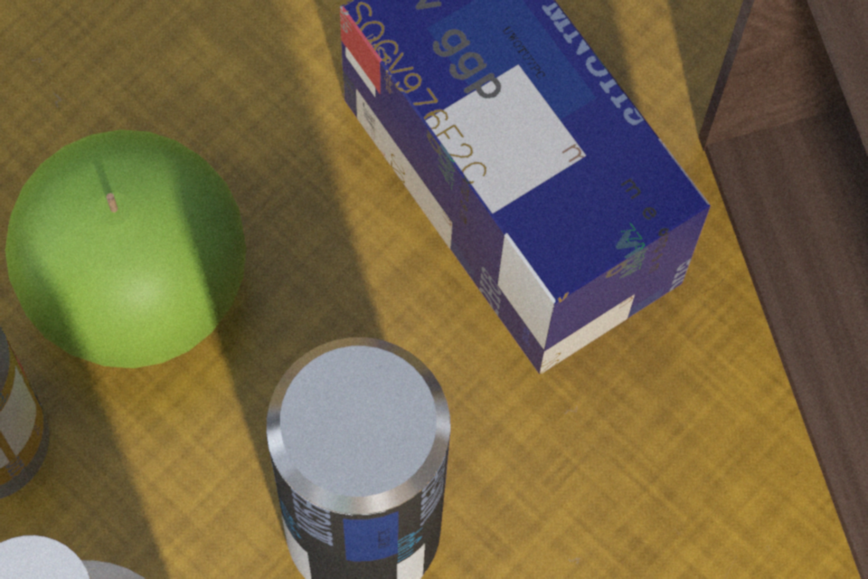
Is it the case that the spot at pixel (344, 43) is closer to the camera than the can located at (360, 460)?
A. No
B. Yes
A
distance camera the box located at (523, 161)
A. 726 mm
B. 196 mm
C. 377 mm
A
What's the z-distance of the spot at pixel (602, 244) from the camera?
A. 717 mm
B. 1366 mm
A
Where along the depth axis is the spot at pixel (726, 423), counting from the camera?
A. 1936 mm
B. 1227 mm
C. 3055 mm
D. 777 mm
D
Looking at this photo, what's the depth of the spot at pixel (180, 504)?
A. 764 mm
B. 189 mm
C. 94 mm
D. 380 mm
A
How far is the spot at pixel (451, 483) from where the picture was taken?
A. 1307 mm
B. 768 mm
B
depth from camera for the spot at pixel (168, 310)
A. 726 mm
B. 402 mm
A
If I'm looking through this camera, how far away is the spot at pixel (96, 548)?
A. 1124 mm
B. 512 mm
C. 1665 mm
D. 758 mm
D
